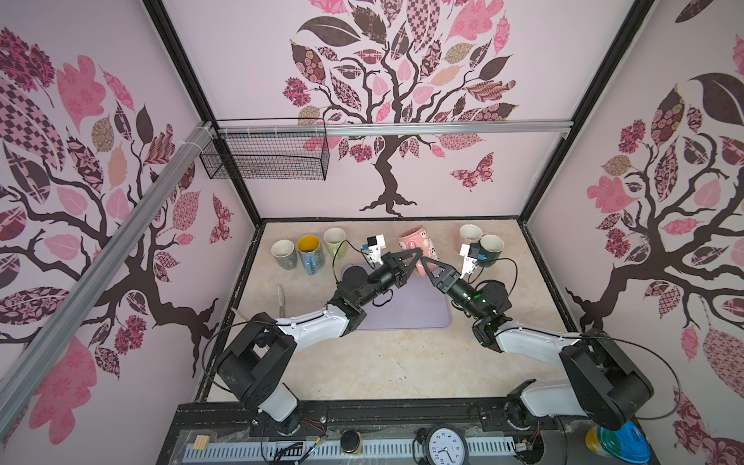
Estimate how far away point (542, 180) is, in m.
1.095
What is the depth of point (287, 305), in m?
0.986
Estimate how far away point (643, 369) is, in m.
0.788
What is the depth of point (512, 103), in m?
0.902
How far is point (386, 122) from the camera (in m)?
0.944
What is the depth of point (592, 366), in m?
0.448
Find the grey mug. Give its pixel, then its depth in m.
(283, 250), 1.028 m
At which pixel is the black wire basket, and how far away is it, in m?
(274, 149), 0.969 m
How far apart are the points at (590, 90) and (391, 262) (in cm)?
80.9
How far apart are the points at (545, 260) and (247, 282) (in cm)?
117.7
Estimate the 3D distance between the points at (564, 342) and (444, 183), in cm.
79.4
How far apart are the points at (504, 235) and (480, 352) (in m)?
0.525
